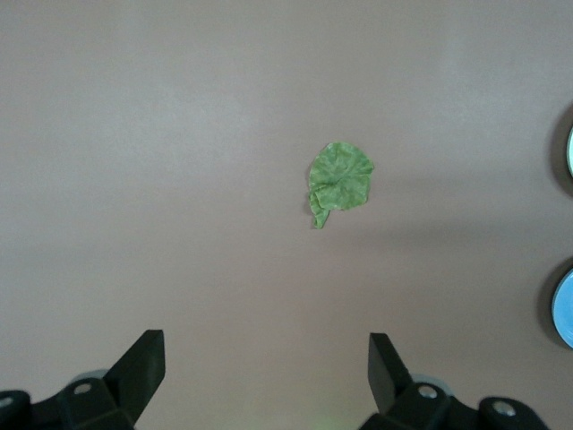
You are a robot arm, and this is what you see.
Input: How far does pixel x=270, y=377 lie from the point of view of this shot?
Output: 67.3 cm, roughly.
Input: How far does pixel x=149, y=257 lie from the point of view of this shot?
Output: 63.5 cm, roughly.
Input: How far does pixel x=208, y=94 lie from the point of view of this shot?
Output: 57.7 cm, roughly.
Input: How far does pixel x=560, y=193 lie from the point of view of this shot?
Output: 58.7 cm, roughly.
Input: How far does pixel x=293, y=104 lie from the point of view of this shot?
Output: 57.6 cm, roughly.
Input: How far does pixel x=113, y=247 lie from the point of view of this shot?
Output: 63.3 cm, roughly.
